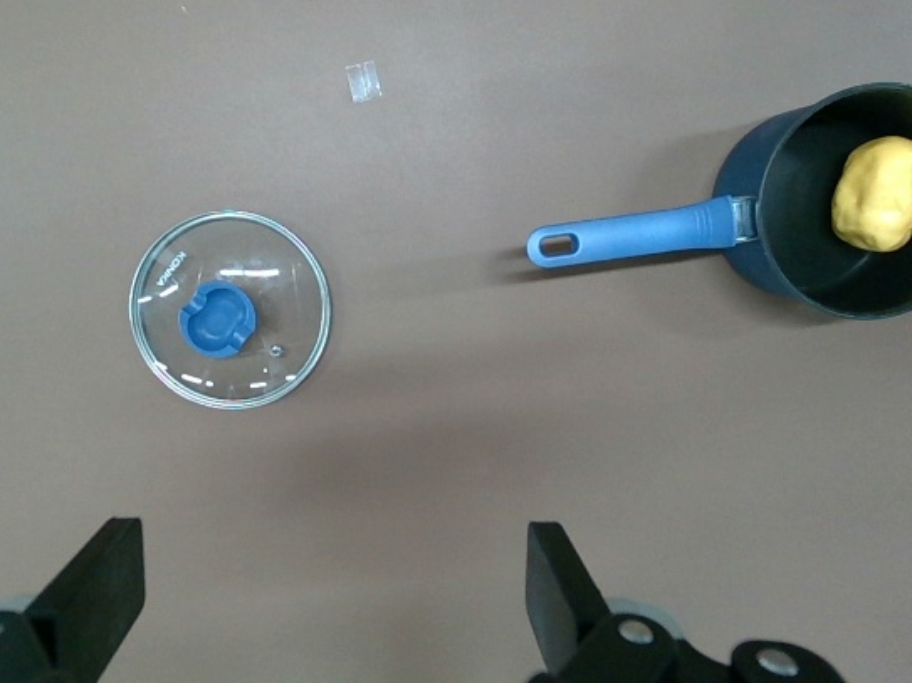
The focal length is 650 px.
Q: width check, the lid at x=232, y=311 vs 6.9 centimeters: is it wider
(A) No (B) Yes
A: (B) Yes
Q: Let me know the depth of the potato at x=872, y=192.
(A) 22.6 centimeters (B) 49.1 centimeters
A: (B) 49.1 centimeters
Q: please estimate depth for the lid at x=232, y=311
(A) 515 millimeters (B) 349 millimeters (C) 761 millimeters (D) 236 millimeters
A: (A) 515 millimeters
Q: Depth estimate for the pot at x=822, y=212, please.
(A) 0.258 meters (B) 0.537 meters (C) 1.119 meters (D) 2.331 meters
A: (B) 0.537 meters
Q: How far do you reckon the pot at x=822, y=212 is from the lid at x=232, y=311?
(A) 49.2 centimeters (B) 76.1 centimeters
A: (A) 49.2 centimeters
